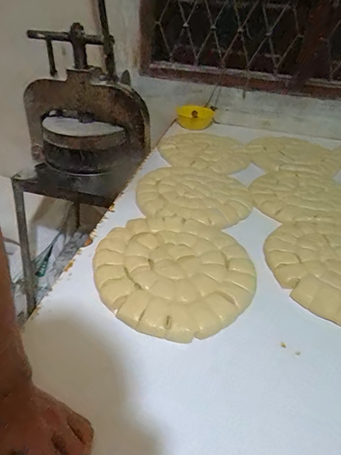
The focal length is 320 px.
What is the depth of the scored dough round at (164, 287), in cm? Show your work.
Edge pixels: (93, 278), (256, 278)
Real size ≈ 33.5 cm
Size in pixels = 256 − 93 = 163 px
Distance from the camera = focal length × real size ÷ size in pixels = 320 × 33.5 ÷ 163 = 65.8 cm
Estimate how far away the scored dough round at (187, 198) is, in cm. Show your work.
Edge pixels: (136, 187), (252, 206)
Real size ≈ 32.8 cm
Size in pixels = √((252 − 136)² + (206 − 187)²) = 118 px
Distance from the camera = focal length × real size ÷ size in pixels = 320 × 32.8 ÷ 118 = 88.9 cm
